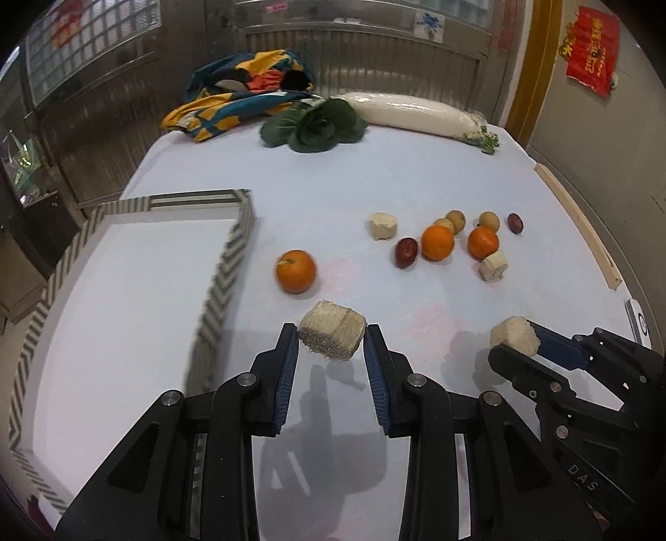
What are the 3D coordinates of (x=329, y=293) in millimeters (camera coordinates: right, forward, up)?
(0, 201, -17)

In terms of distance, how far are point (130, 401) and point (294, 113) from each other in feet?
1.413

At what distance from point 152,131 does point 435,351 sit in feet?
2.763

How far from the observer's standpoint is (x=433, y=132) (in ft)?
1.351

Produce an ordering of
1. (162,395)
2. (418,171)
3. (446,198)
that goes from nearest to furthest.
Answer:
1. (162,395)
2. (446,198)
3. (418,171)

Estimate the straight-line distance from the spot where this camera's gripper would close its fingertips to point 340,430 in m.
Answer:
0.065

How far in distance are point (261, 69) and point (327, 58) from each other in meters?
0.173

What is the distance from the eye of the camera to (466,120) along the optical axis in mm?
381

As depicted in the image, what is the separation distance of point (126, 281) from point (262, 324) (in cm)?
15.6

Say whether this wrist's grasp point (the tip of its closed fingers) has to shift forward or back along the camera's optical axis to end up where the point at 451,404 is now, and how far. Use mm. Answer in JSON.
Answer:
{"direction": "back", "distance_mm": 62}

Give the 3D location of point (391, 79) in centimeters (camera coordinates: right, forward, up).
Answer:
(15.8, 50.5, 49.1)

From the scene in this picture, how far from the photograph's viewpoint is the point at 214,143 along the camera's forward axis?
0.376 meters

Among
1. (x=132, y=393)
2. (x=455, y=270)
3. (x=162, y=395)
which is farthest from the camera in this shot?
(x=455, y=270)

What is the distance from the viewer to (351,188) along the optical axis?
11.35 inches

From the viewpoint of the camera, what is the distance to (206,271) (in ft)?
0.684

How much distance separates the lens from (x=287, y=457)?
0.126 m

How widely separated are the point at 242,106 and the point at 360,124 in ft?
0.702

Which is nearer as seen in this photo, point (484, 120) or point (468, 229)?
point (468, 229)

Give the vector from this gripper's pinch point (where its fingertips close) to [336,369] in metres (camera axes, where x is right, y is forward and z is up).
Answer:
(0.005, 0.033, -0.031)

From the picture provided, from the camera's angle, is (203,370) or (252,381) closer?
(252,381)

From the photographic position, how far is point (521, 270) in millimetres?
224

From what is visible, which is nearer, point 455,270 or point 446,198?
point 455,270

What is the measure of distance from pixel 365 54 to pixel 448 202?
1.557ft

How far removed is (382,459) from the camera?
126 millimetres

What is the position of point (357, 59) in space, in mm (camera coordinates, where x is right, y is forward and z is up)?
(68, 462, 516)

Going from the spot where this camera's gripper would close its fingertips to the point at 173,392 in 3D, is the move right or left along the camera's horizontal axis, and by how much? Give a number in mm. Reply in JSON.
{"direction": "left", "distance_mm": 52}

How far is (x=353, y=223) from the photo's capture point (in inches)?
9.87
